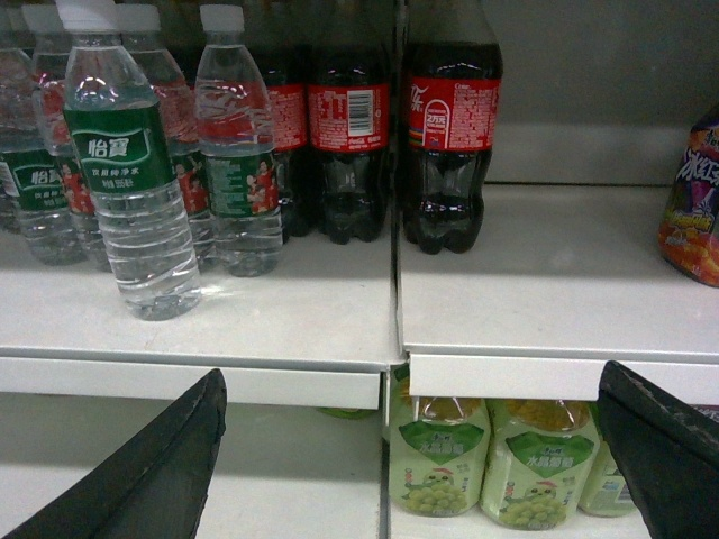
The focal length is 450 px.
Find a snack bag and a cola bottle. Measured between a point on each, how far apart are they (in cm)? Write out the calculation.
Snack bag: pixel (545, 440), depth ~ 38.9 cm
Cola bottle: pixel (455, 67), depth ~ 36.9 cm
Gap across the image ~ 32.8 cm
Depth gap = 38.9 - 36.9 = 2.0 cm
Total distance = sqrt(gap across the image**2 + depth gap**2) = sqrt(32.8**2 + 2.0**2) = 32.9 cm
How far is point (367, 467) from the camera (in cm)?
53.2
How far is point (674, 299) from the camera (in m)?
0.375
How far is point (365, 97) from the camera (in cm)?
39.8
